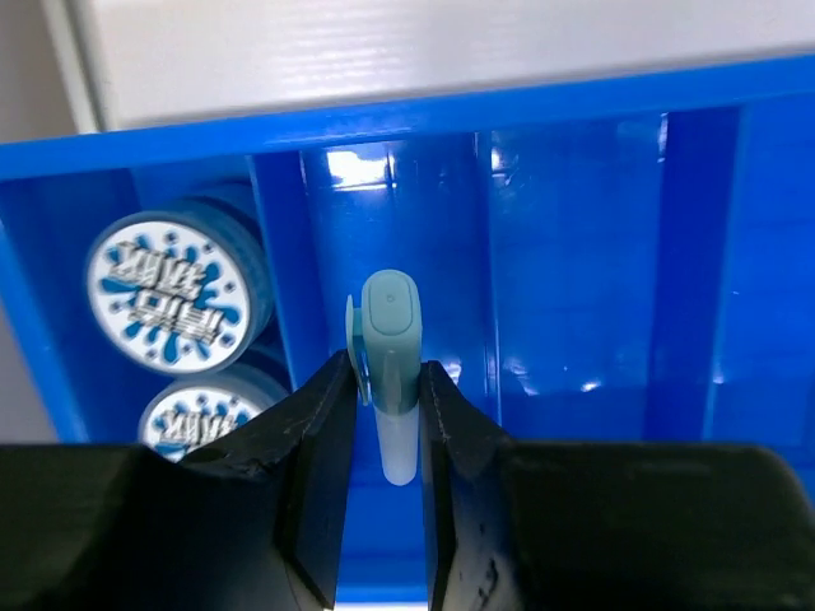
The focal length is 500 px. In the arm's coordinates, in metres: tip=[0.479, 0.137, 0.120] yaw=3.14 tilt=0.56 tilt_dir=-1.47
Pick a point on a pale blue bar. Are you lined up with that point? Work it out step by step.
Pale blue bar: pixel (390, 344)
Going straight down, the gripper lands at: (387, 365)
Gap right in the picture ≈ 0.003 m
Gap up in the picture ≈ 0.015 m
Picture right, in the arm's axes = (cos(yaw), sin(yaw)) = (cos(3.14), sin(3.14)) = (-1.000, 0.002)
Picture up, in the arm's axes = (-sin(yaw), cos(yaw)) = (-0.002, -1.000)
Move = gap right × picture right + gap up × picture up = 0.003 × (-1.000, 0.002) + 0.015 × (-0.002, -1.000) = (-0.003, -0.015) m
Target = tip + move = (0.479, 0.137) + (-0.003, -0.015) = (0.476, 0.122) m
Distance to move = √((-0.003)² + (-0.015)²) = 0.015 m
Lined up (within 0.02 m)? 0.015 < 0.02, so yes
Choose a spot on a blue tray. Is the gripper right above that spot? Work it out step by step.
Blue tray: pixel (573, 293)
Going straight down, the gripper lands at: (387, 365)
Gap right in the picture ≈ 0.080 m
Gap up in the picture ≈ -0.005 m, ignoring height (the point only appears above the landing spot because of the viewpoint)
Picture right, in the arm's axes = (cos(yaw), sin(yaw)) = (cos(3.14), sin(3.14)) = (-1.000, 0.002)
Picture up, in the arm's axes = (-sin(yaw), cos(yaw)) = (-0.002, -1.000)
Move = gap right × picture right + gap up × picture up = 0.080 × (-1.000, 0.002) + (-0.005) × (-0.002, -1.000) = (-0.080, 0.005) m
Target = tip + move = (0.479, 0.137) + (-0.080, 0.005) = (0.399, 0.142) m
Distance to move = √((-0.080)² + 0.005²) = 0.080 m
Lined up (within 0.02 m)? 0.080 ≥ 0.02, so no
